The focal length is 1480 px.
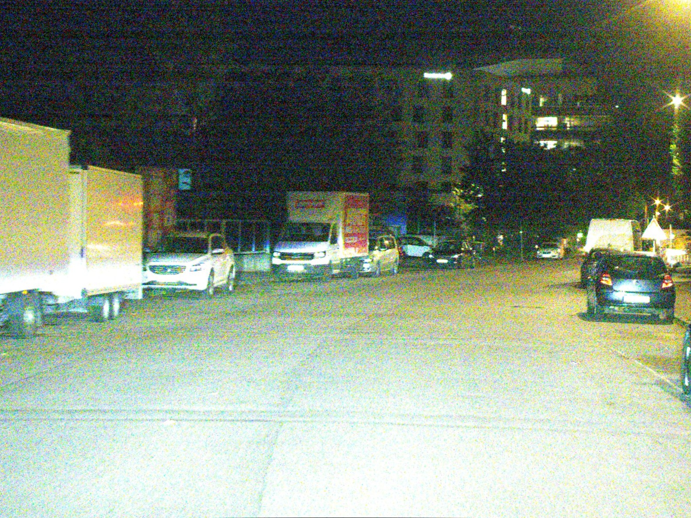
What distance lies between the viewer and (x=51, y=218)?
22.0m

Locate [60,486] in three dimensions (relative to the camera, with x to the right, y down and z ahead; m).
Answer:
(-1.77, 1.40, 9.19)

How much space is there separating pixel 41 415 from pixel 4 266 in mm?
7426

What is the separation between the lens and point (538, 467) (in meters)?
10.5

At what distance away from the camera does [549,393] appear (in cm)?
1569

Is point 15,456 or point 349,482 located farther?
point 15,456

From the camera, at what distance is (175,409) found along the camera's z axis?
13.3 m

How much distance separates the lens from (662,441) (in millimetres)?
12071

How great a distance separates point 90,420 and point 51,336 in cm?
1118

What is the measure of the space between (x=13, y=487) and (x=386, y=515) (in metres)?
2.30

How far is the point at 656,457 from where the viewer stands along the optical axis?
11.2 metres

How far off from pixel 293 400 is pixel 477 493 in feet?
16.6

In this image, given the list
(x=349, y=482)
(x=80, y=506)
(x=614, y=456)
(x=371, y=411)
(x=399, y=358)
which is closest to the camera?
(x=80, y=506)

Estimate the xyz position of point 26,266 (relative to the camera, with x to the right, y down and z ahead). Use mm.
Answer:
(-4509, 113, 20900)

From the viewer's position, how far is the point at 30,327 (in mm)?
21756

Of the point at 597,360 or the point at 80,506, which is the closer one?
the point at 80,506

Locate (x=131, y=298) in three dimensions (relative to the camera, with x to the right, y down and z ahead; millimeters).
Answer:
(-4009, 738, 27667)

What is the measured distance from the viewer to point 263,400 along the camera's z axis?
14.2 meters

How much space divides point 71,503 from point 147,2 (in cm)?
2894

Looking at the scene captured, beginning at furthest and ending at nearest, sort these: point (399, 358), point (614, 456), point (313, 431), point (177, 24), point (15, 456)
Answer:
point (177, 24) > point (399, 358) > point (313, 431) > point (614, 456) > point (15, 456)

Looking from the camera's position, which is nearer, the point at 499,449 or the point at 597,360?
the point at 499,449

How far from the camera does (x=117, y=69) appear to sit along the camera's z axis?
34.4m

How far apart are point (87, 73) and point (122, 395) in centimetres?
2035
